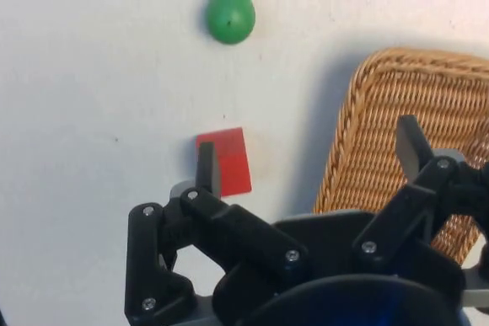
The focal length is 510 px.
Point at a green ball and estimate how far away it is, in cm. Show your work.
Pixel: (229, 17)
Edge pixels: (206, 22), (254, 22)
Apparent size = 254 − 206 = 48 px
Physical size ≈ 4.0 cm
Depth = focal length × physical size / apparent size = 510 × 4.0 / 48 = 42.5 cm
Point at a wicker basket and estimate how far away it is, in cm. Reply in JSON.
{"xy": [458, 94], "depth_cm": 50.9}
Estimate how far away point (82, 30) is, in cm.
46.2
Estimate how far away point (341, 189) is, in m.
0.57
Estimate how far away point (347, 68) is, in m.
0.50
